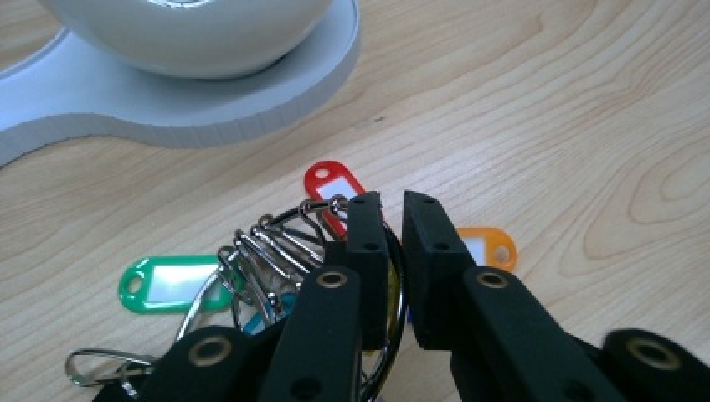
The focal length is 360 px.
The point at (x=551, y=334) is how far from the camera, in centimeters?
5.5 centimeters
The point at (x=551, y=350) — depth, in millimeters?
52 millimeters
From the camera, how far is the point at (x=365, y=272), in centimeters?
7.7 centimeters
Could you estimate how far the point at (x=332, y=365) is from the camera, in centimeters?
5.0 centimeters
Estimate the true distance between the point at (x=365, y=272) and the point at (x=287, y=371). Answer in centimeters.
3.2 centimeters
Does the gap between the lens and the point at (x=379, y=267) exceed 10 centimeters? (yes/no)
no
